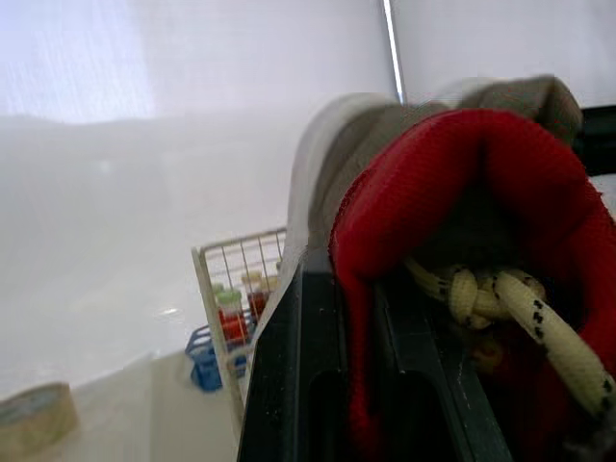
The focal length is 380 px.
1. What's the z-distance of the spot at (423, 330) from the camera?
About 6.1 centimetres.
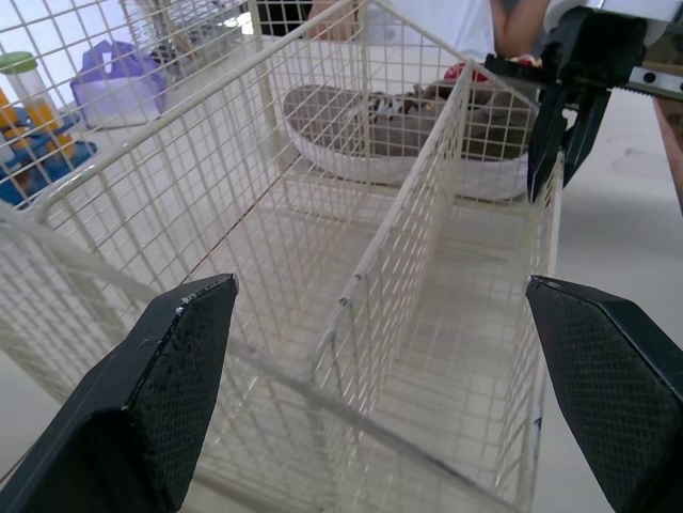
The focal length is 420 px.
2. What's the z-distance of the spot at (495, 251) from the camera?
About 35.2 centimetres.
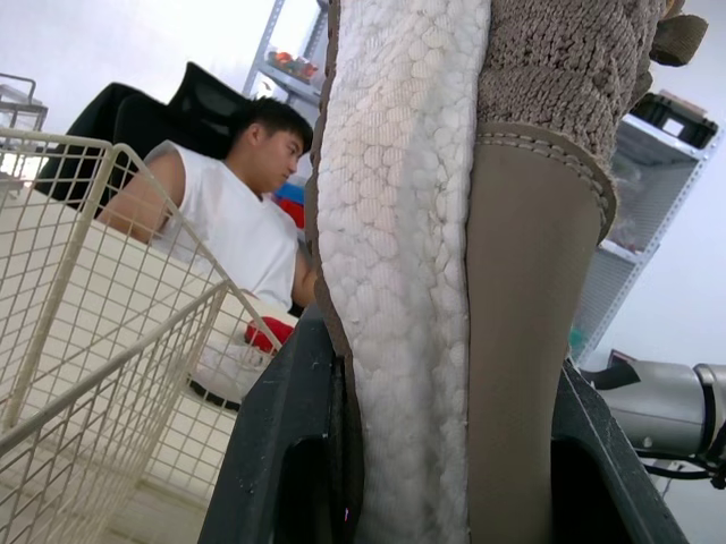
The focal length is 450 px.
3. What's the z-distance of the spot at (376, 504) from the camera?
About 6.2 centimetres.
